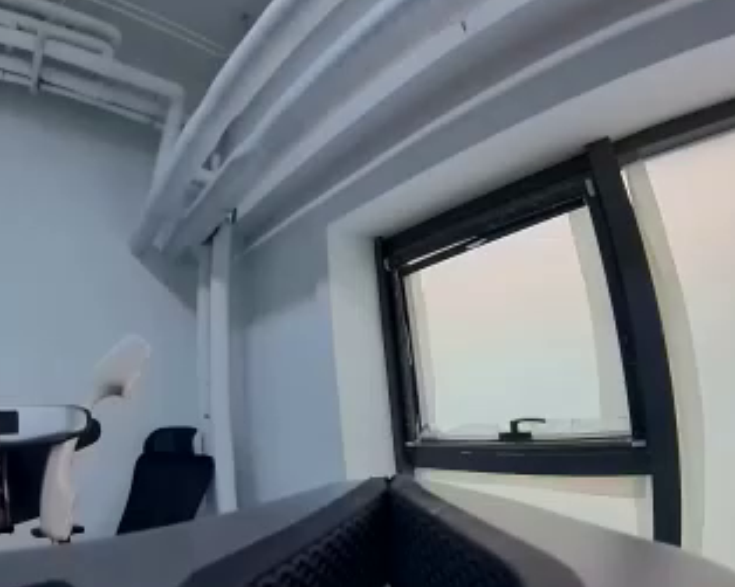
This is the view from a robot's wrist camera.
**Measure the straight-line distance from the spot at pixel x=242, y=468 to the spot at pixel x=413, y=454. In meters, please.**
0.98 m or so.

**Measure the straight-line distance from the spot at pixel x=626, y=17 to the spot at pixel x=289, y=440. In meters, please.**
1.77 m or so.

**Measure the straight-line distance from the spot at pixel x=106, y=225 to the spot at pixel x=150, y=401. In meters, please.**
0.99 m or so.

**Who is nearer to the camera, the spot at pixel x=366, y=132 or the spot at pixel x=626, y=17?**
The spot at pixel x=626, y=17, it seems.

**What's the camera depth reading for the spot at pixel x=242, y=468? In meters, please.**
Roughly 1.70 m.

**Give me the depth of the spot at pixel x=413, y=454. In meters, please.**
Approximately 1.29 m.

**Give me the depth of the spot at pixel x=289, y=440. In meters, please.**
Somewhere near 1.39 m.

